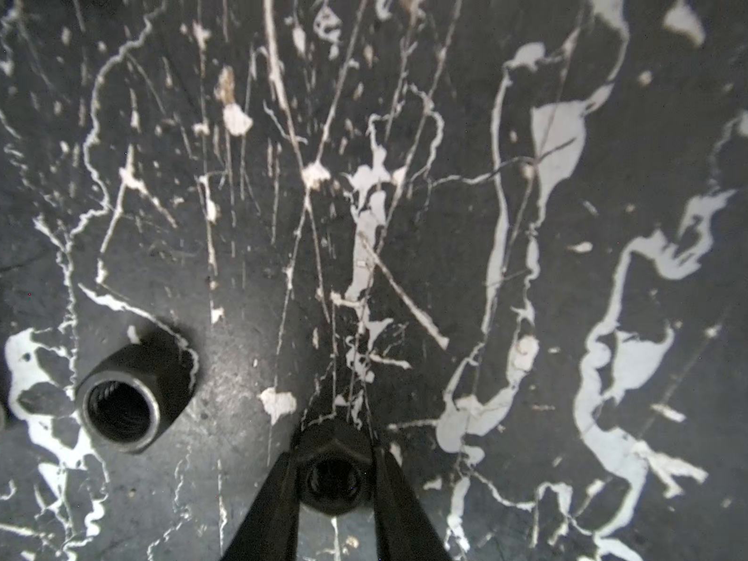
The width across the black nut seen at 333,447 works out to 2cm.
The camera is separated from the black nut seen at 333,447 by 9cm.
